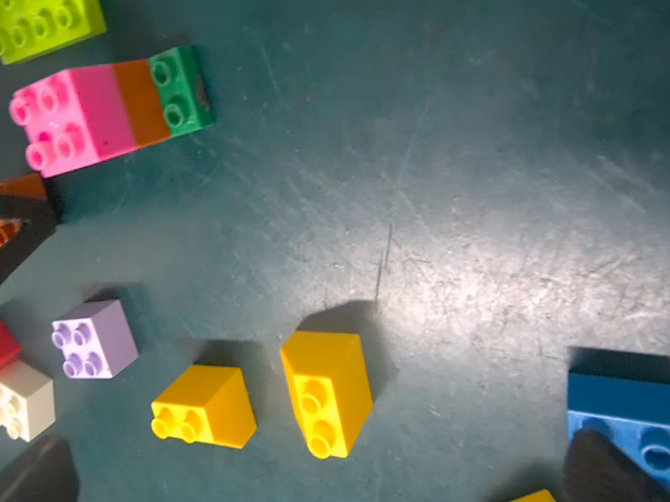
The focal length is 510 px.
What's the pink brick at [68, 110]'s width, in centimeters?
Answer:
approximately 3.7 cm
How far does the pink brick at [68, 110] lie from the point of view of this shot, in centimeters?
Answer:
approximately 18.0 cm
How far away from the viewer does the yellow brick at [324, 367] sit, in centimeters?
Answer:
approximately 19.1 cm
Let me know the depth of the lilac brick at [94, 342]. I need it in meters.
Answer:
approximately 0.257 m
